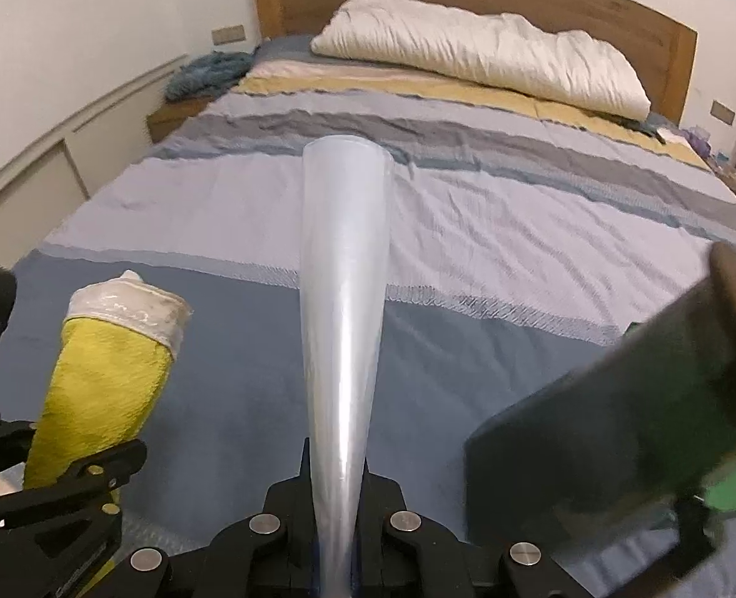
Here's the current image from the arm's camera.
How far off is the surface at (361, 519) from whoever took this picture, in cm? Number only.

8.0

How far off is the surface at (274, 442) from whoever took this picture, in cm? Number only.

28.5

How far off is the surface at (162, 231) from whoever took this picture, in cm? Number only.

49.0

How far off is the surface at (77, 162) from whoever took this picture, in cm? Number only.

111.9

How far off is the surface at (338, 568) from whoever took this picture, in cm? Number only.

7.5

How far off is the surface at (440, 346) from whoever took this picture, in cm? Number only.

34.7

